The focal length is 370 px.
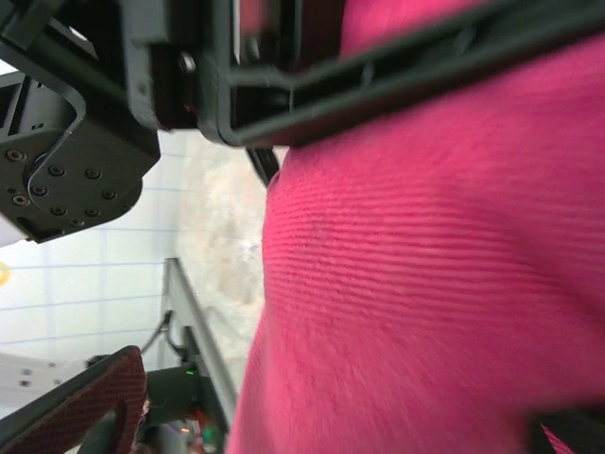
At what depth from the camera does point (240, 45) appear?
0.079 meters

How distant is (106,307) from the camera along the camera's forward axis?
699 mm

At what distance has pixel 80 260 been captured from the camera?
65.0cm

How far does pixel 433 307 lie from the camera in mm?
61

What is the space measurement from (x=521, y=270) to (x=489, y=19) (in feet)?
0.131

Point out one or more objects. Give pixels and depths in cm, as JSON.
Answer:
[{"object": "cloth", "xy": [434, 284], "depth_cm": 6.1}]

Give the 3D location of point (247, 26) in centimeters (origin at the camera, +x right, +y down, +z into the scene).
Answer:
(-1.3, -4.3, 7.8)

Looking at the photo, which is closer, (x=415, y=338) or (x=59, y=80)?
(x=415, y=338)

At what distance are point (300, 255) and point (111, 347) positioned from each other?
0.790m

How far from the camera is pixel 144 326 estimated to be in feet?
2.450

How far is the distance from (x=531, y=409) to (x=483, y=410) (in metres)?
0.010

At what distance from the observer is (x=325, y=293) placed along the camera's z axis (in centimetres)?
7.3

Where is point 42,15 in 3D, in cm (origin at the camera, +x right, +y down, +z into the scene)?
(-9.2, -7.3, 12.7)

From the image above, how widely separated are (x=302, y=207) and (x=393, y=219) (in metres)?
0.022

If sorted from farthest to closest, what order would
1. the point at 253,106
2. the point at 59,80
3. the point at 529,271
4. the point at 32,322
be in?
1. the point at 32,322
2. the point at 59,80
3. the point at 253,106
4. the point at 529,271

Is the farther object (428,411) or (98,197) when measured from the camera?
(98,197)

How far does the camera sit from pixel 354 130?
0.247 feet

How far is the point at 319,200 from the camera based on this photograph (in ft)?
0.249
